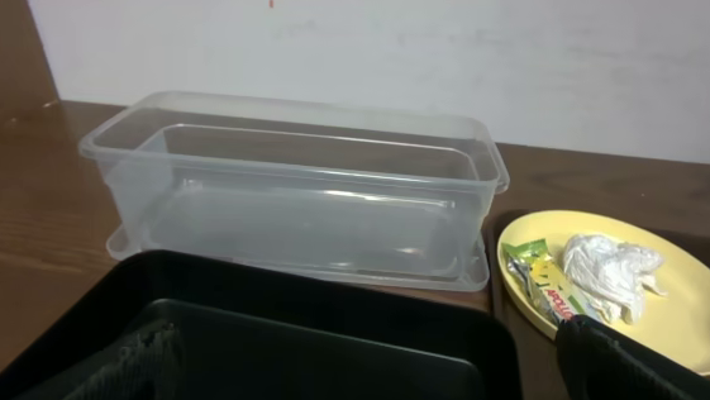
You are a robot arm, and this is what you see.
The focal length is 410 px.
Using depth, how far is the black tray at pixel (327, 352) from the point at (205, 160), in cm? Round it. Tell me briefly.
Close to 16 cm.

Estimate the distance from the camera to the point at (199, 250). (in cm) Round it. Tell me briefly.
Close to 36 cm.

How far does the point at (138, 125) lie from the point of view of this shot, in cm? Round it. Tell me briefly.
About 37 cm from the camera.

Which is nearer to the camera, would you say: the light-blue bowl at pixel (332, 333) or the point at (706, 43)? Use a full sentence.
I don't see the light-blue bowl anywhere in the frame.

